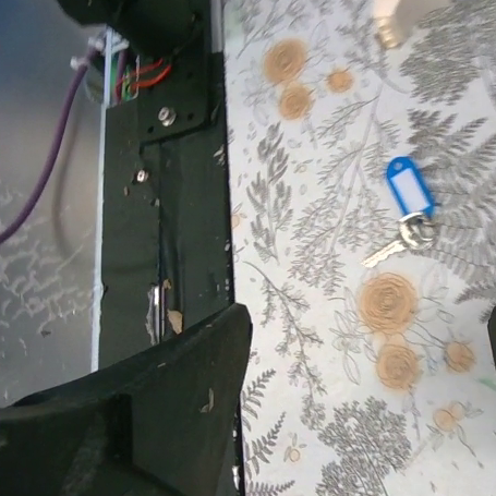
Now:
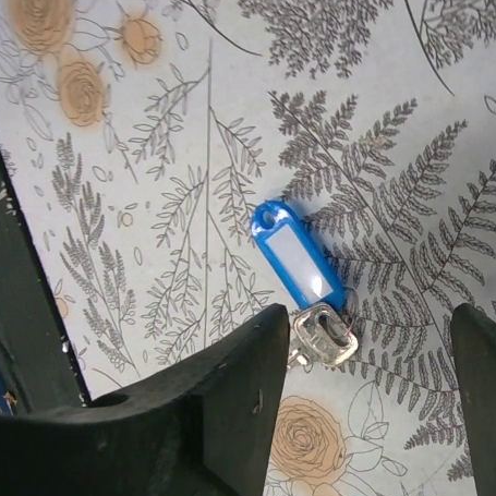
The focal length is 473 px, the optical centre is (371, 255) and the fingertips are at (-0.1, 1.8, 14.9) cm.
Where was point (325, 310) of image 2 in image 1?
[420, 217]
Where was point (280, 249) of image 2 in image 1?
[400, 183]
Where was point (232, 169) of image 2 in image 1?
[378, 144]
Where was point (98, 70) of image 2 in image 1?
[309, 93]
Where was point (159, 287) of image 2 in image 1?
[312, 207]
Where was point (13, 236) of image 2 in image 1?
[216, 177]
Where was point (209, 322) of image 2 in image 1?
[341, 228]
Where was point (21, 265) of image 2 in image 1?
[214, 195]
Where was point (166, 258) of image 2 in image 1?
[321, 191]
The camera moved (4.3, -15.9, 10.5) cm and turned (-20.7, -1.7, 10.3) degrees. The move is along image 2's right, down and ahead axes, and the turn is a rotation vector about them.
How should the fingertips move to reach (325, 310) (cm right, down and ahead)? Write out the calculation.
In image 1: (420, 217)
Lens distortion: small
Without the rotation = (420, 217) rotated by (20.7, 1.7, -10.3) degrees = (415, 21)
Parallax in y = 21 - 310 = -289 px
Pixels from centre = 21 - 255 = -234 px
Depth = (focal length * move down - pixels from centre * move ahead) / parallax = (473 * (-15.9) - (-234) * 10.5) / (-289) = (-7520.7 - (-2457)) / (-289) = -5063.7 / (-289) = 17.5 cm
Right of the camera = (x - centre x) * depth / focal length = (325 - 371) * 17.5 / 473 = -1.7 cm
Down from the camera = (y - centre y) * depth / focal length = (310 - 255) * 17.5 / 473 = 2.0 cm
From the fingertips = (right, down, depth) - fingertips = (-1.7, 2.0, 17.5) - (-0.1, 1.8, 14.9) = (-1.6, 0.2, 2.6) cm
Would the fingertips close on that exact spot? no
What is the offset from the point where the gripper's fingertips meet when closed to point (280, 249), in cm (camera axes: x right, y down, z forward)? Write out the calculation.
In image 1: (400, 183)
Lens distortion: small
Without the rotation = (400, 183) rotated by (20.7, 1.7, -10.3) degrees = (387, -17)
Parallax in y = -17 - 249 = -266 px
Pixels from centre = -17 - 255 = -272 px
Depth = (focal length * move down - pixels from centre * move ahead) / parallax = (473 * (-15.9) - (-272) * 10.5) / (-266) = (-7520.7 - (-2856)) / (-266) = -4664.7 / (-266) = 17.5 cm
Right of the camera = (x - centre x) * depth / focal length = (280 - 371) * 17.5 / 473 = -3.4 cm
Down from the camera = (y - centre y) * depth / focal length = (249 - 255) * 17.5 / 473 = -0.2 cm
From the fingertips = (right, down, depth) - fingertips = (-3.4, -0.2, 17.5) - (-0.1, 1.8, 14.9) = (-3.3, -2.0, 2.6) cm
Would the fingertips close on that exact spot? no
